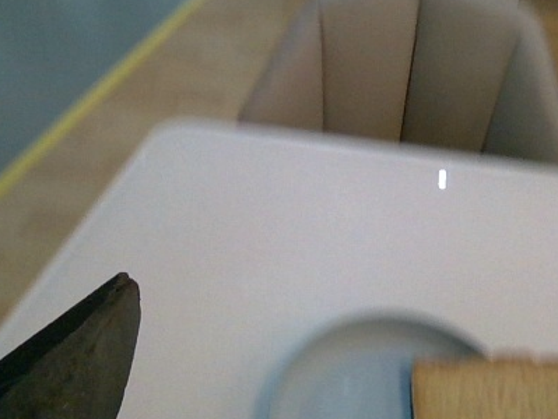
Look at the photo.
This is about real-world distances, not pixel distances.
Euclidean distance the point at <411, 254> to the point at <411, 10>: 15.2 inches.
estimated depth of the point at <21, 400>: 2.8 inches.
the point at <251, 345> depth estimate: 17.2 inches.
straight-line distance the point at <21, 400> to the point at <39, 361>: 0.3 inches.
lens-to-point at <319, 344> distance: 17.0 inches.
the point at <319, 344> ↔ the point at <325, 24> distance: 17.9 inches.
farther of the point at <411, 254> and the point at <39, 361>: The point at <411, 254>.
